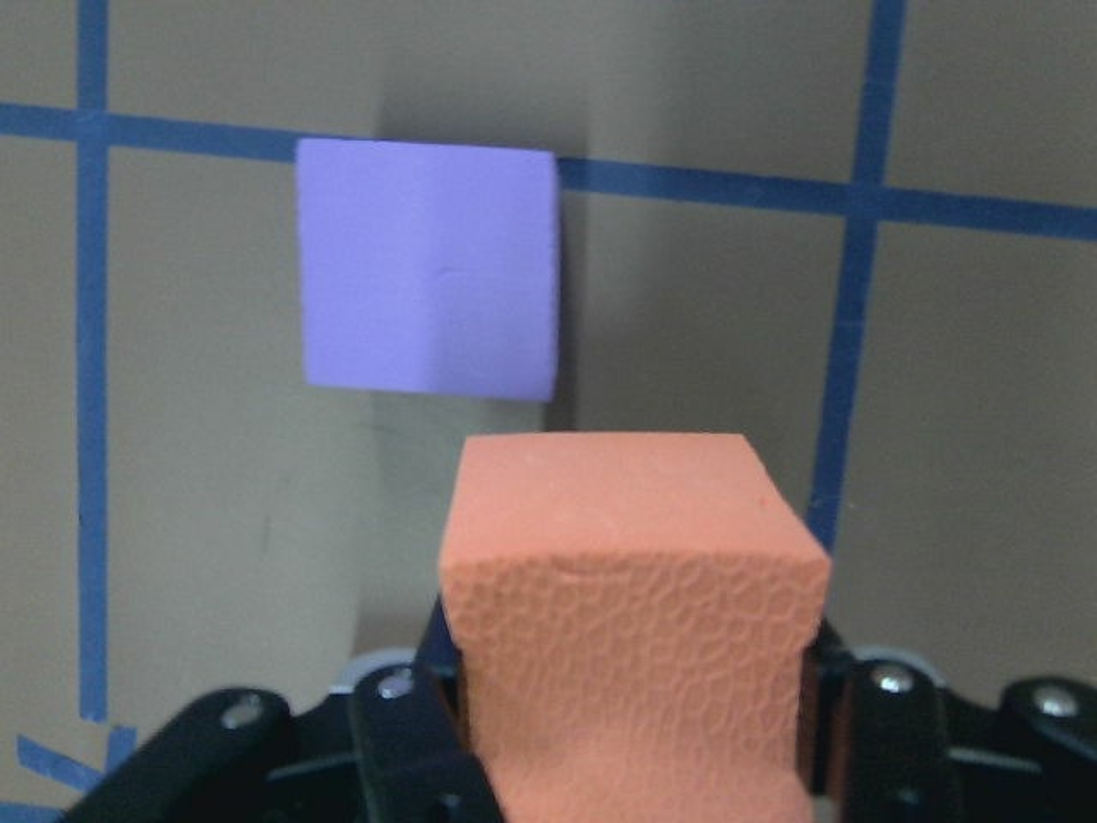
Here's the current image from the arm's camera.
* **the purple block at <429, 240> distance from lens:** 20 centimeters
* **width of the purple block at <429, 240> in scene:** 7 centimeters
